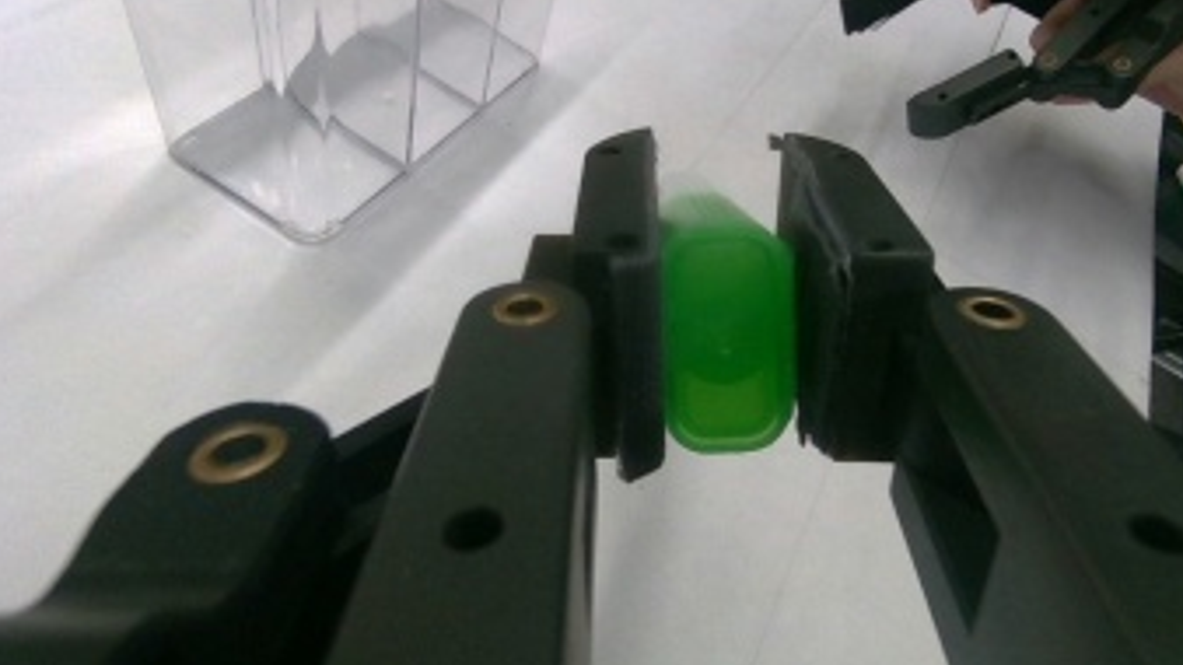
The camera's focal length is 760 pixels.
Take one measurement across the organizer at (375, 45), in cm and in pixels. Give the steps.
Actual span ~ 13.1 cm
Endpoints: (138, 45), (540, 45)
Span in the image = 540 - 138 = 402 px
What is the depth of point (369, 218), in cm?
23.8
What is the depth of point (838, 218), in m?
0.094
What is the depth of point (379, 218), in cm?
23.9
